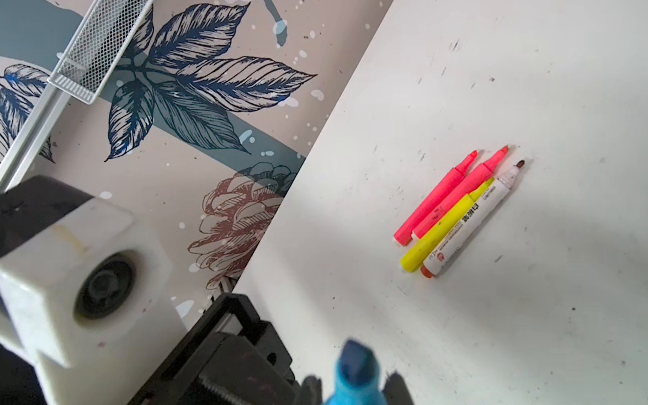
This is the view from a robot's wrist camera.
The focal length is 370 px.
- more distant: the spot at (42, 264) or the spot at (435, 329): spot at (435, 329)
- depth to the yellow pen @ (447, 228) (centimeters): 34.8
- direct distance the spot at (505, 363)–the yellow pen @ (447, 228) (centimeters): 11.8
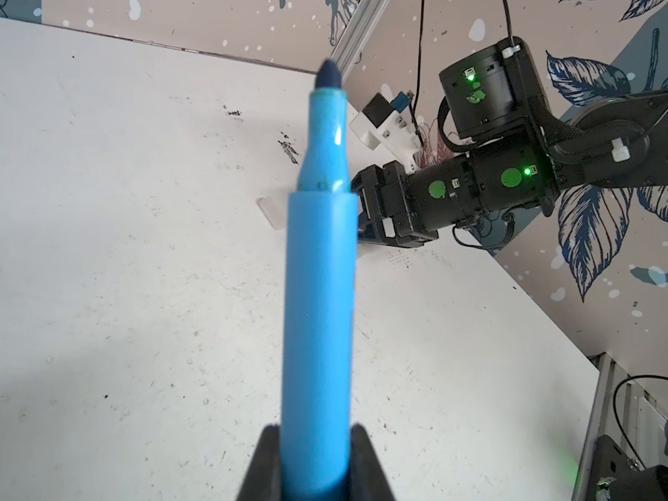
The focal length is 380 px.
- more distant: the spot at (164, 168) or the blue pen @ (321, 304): spot at (164, 168)
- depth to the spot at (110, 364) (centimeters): 24.1
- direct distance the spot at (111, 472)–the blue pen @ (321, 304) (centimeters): 21.4
